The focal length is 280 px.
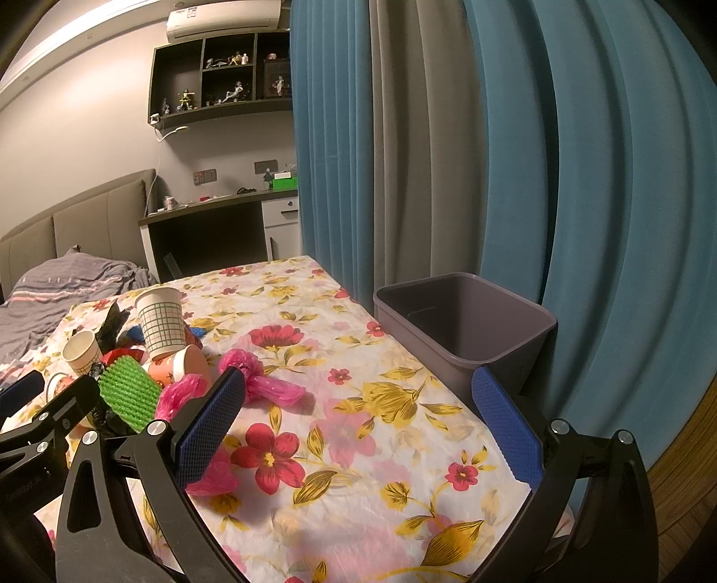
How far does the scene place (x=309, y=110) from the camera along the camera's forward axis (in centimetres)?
103.9

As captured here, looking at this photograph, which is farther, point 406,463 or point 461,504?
point 406,463

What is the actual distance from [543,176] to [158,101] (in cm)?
211.0

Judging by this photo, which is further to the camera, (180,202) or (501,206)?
(180,202)

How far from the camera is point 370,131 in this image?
60.5cm

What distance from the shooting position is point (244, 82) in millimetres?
1338

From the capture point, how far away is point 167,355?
0.847ft

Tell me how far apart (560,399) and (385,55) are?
760 mm

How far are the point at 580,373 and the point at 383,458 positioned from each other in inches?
13.85

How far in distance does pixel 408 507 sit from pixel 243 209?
1.59 m

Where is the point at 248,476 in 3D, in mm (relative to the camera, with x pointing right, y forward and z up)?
(-97, 196, -164)

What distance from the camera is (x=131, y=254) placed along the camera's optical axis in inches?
51.15

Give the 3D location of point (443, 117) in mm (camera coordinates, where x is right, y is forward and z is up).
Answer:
(166, 433, 335)

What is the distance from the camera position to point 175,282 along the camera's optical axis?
0.65 metres

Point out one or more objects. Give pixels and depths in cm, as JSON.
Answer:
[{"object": "grey bin", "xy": [466, 332], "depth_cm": 54.7}]

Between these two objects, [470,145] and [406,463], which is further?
[470,145]

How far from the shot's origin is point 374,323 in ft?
1.43

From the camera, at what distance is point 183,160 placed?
1526mm
